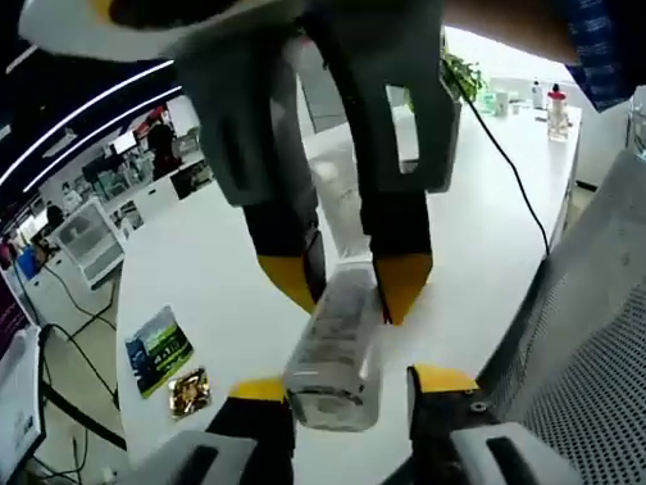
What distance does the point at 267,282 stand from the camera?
1.359ft

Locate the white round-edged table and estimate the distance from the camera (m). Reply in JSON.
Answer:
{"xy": [227, 258], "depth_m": 0.512}

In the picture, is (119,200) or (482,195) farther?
(119,200)

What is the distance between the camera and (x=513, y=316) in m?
0.24

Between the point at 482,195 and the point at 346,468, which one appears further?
the point at 482,195

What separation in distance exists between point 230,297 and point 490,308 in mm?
371

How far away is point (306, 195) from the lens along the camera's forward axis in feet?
0.34

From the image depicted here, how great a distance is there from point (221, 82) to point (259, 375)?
0.29 metres

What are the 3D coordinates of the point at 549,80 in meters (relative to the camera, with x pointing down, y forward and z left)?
(-1.358, 1.312, -1.805)

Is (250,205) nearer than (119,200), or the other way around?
(250,205)

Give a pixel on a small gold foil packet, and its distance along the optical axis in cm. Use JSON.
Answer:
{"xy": [187, 393], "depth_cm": 27.3}

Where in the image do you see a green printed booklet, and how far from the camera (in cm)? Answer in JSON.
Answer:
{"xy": [160, 347], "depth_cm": 34.9}

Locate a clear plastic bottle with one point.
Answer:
[335, 354]

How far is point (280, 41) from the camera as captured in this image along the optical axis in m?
0.07

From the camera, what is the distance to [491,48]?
1490 mm

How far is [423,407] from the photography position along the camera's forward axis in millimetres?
67

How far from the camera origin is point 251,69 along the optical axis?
6.6cm

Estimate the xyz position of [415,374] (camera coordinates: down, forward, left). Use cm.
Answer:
(5.1, 9.1, -3.5)

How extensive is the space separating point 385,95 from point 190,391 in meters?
0.36

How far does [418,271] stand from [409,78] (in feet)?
0.21

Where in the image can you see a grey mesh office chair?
[626, 361]

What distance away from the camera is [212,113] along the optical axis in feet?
0.25
